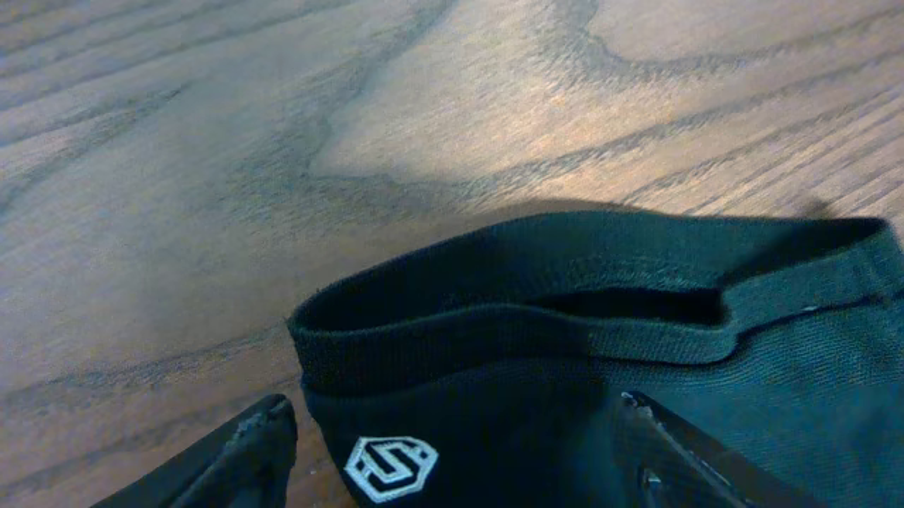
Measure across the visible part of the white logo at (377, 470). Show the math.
Actual span ≈ 1.7 cm
Opposite edges: (345, 470), (430, 470)
Span in pixels = 430 - 345 = 85 px
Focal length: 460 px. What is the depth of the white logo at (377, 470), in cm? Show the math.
Distance from the camera = focal length × actual span / span in pixels = 460 × 1.7 / 85 = 9.2 cm
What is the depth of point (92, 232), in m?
0.119
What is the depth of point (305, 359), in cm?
9.2
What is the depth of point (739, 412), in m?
0.109
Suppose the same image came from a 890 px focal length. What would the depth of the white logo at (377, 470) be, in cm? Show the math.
Distance from the camera = focal length × actual span / span in pixels = 890 × 1.7 / 85 = 17.8 cm
